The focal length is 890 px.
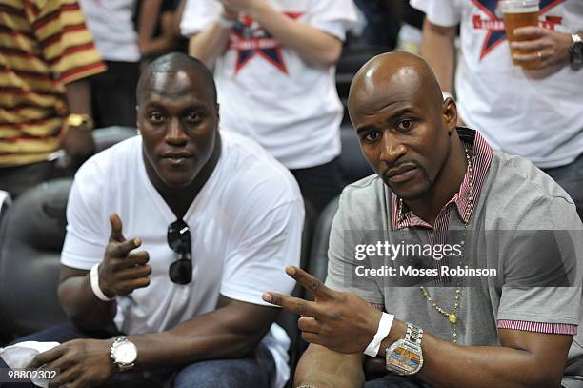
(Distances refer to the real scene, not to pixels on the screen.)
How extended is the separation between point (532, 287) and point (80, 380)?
118cm

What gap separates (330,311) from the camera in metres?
1.95

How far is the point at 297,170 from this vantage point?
10.5ft

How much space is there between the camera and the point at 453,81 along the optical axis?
10.5 feet

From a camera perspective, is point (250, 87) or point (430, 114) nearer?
point (430, 114)

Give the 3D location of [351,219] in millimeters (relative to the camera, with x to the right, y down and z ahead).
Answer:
(155, 66, 2277)

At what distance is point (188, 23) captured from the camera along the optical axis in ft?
10.8

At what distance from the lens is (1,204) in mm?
3055

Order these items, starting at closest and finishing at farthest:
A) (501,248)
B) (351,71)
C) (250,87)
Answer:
1. (501,248)
2. (250,87)
3. (351,71)

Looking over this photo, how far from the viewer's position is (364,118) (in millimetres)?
2105

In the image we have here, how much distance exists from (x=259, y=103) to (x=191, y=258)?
798 millimetres

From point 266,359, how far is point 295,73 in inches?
42.5

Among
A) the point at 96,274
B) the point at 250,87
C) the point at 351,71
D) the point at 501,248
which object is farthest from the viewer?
the point at 351,71

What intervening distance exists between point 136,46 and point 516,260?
305 centimetres

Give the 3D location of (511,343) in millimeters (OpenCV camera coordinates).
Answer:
(500, 341, 2023)

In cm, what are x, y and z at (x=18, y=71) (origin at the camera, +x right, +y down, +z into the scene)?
(-100, -45, 326)

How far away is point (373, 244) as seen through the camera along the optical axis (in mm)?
2248

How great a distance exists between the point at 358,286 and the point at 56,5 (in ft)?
5.47

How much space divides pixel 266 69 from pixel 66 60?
742mm

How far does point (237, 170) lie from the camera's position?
8.66ft

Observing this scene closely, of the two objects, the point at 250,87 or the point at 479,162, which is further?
the point at 250,87

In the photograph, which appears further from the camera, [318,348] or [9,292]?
[9,292]

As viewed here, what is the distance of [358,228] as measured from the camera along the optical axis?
2.26 m
